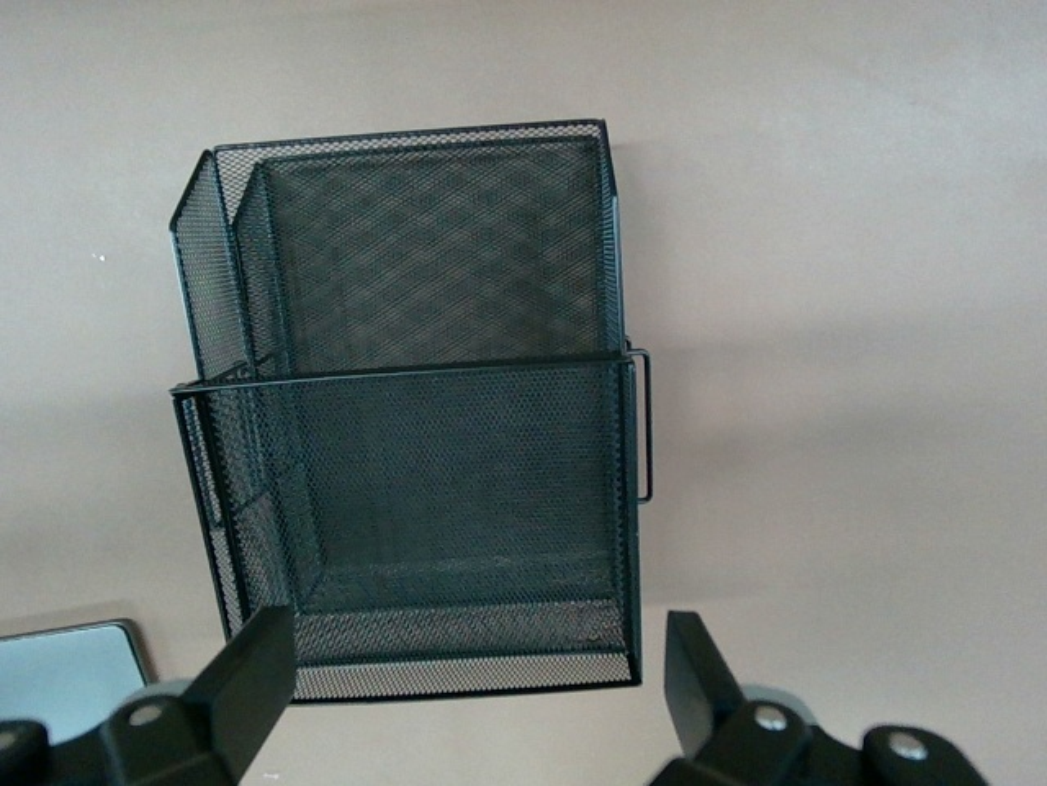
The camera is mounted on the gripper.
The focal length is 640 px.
How wide must the gripper open to fit around the basket at pixel (409, 410) (centimeters)? Don't use digits. Answer: twenty-five centimetres
If I'm looking through this camera, how far away is the basket at pixel (409, 410) (centimeters)? Don't use digits. Answer: forty-nine centimetres
What's the overall length of the basket at pixel (409, 410) (centimeters)? Don't use digits. Answer: thirty-seven centimetres
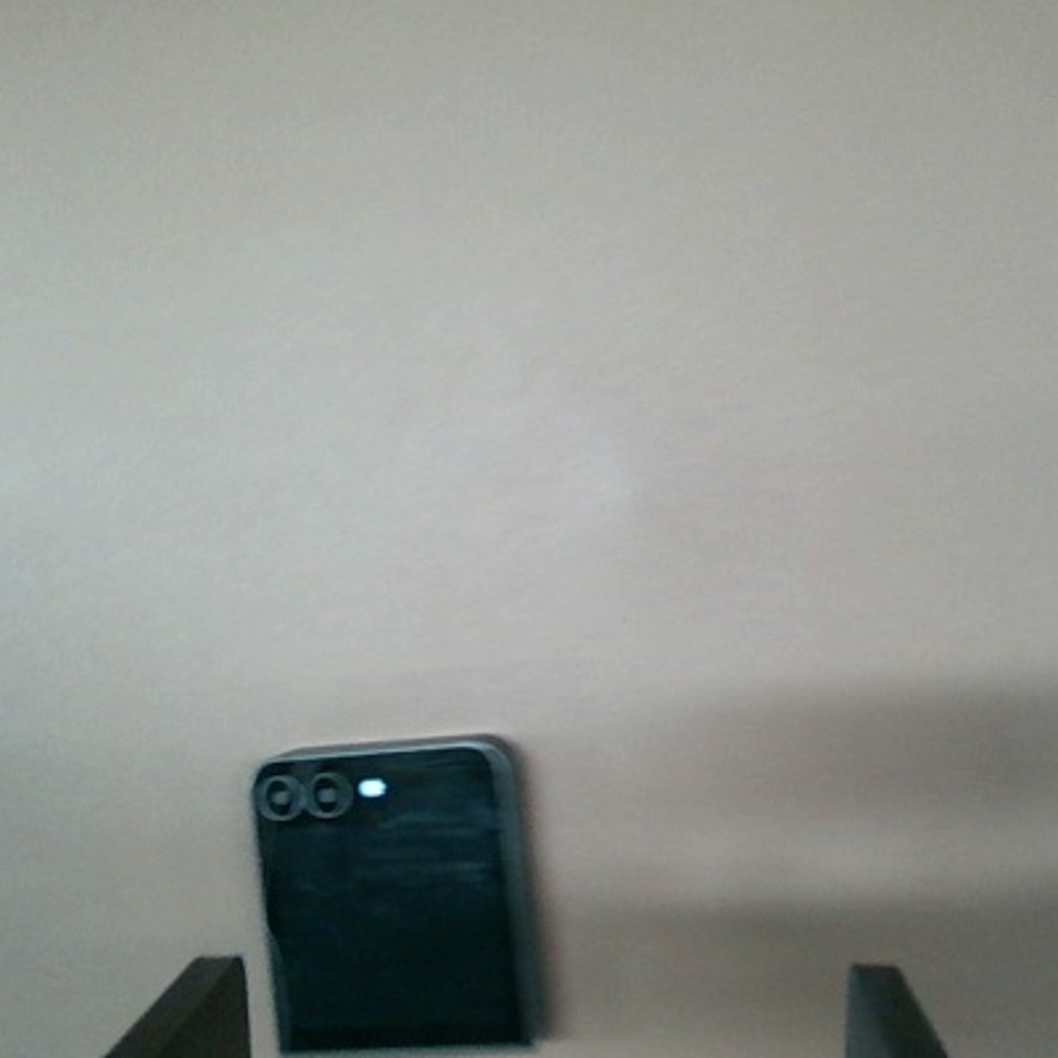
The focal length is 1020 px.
How wide must the gripper open to fit around the phone (centimeters)? Don't use digits. Answer: seven centimetres
If I'm looking through this camera, how far away is the phone (centimeters)? Don't use digits. Answer: twenty-eight centimetres
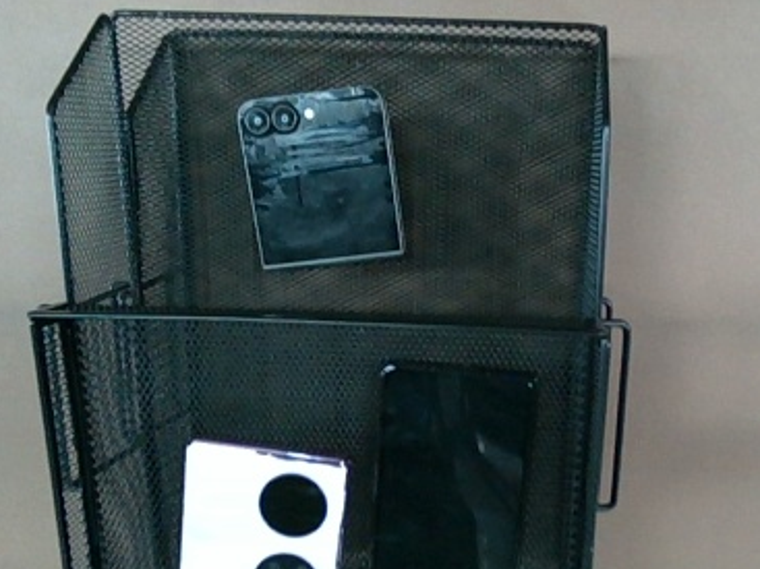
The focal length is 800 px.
If I'm looking through this camera, how far away is the phone at pixel (315, 147) (centimeters)? Don't use digits. Answer: thirty-nine centimetres
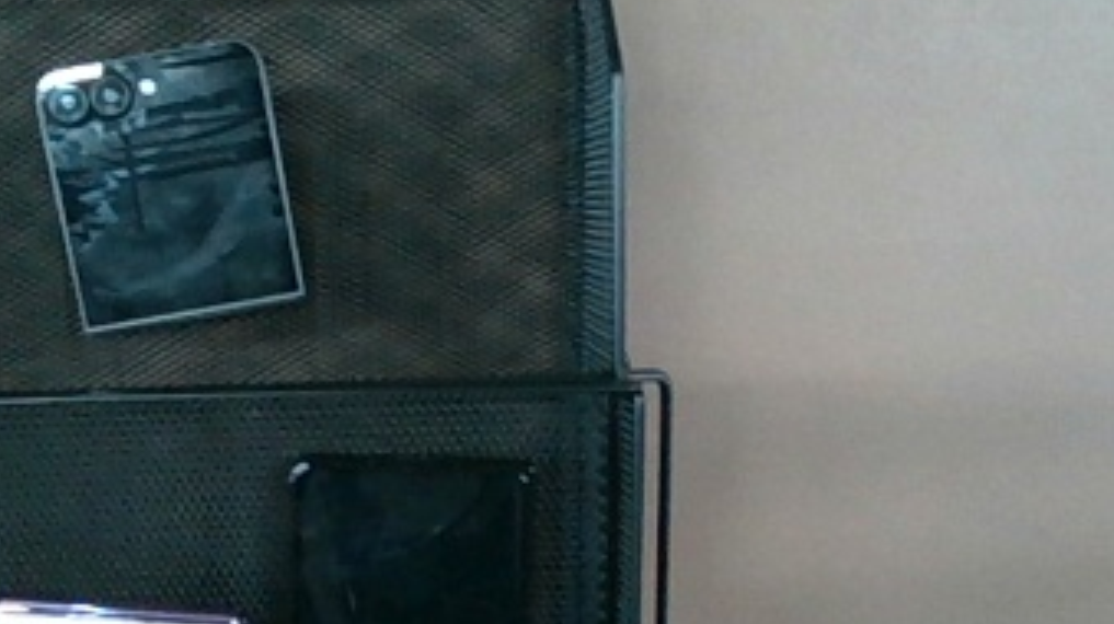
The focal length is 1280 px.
If I'm looking through this camera, how far away is the phone at pixel (165, 162) (centimeters)? Don't use digits. Answer: forty centimetres
